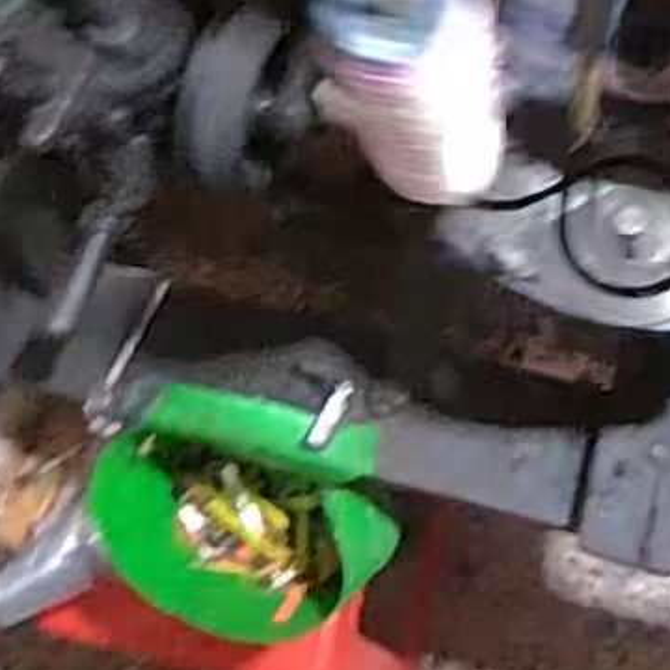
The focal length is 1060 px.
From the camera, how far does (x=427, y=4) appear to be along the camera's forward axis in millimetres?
379

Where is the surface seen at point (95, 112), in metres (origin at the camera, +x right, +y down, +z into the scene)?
(-0.127, -0.121, 0.585)

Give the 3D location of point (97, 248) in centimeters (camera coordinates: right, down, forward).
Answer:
(-14.7, -5.7, 69.2)

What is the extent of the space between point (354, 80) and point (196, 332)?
39.8 centimetres

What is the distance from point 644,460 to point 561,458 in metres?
0.055

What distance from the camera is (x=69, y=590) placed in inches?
32.52

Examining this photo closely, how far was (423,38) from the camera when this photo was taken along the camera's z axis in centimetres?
38.6

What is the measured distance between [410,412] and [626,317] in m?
0.238

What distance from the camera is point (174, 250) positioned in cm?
76.5

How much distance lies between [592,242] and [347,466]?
0.271m

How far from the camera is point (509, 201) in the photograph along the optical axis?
543mm

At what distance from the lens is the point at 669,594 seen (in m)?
1.263

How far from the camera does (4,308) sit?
2.607 ft

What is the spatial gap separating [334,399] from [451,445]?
8.5 centimetres

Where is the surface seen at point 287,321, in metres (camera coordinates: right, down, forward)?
(-0.031, -0.012, 0.767)

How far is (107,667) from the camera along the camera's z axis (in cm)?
133.4

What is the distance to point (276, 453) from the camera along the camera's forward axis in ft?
2.391
